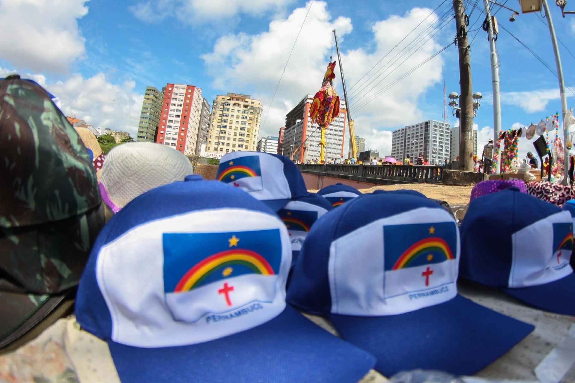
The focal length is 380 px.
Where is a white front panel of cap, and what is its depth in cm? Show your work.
Location: (195, 276)
Endpoints: (105, 298), (290, 254)
Size in the image = sqrt((290 - 105)**2 + (298 - 254)**2) = 190 px
Real size ~ 15.6 cm
Distance = focal length * real size / size in the image = 380 * 15.6 / 190 = 31.2 cm
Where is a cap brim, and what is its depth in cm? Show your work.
Location: (434, 336)
Endpoints: (344, 338), (534, 328)
Size in the image = sqrt((534 - 344)**2 + (338 - 328)**2) = 190 px
Real size ~ 16.8 cm
Distance = focal length * real size / size in the image = 380 * 16.8 / 190 = 33.6 cm
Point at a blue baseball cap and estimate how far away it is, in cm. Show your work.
Location: (398, 287)
Endpoints: (313, 226), (496, 358)
Size in the image = sqrt((496 - 313)**2 + (358 - 226)**2) = 226 px
Real size ~ 21.3 cm
Distance = focal length * real size / size in the image = 380 * 21.3 / 226 = 35.8 cm
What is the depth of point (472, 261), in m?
0.47
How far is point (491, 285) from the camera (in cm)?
45.6
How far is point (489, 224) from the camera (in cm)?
46.6
